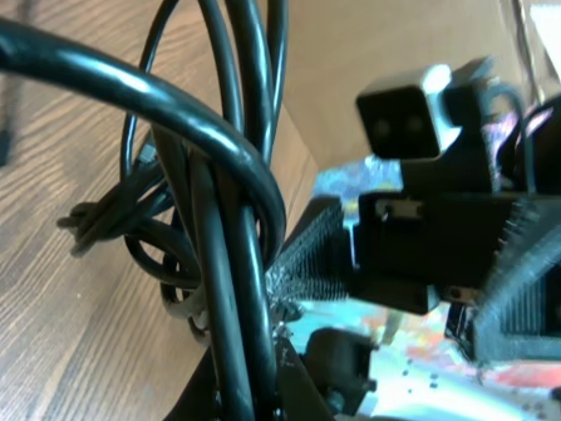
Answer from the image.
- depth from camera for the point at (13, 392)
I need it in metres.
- 0.293 m
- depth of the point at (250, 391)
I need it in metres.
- 0.069 m
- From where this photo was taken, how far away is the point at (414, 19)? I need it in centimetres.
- 72.9 cm
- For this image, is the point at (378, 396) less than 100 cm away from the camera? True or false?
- true
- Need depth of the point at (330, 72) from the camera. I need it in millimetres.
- 820 mm
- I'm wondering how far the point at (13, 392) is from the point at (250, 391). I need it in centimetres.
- 31.6 cm
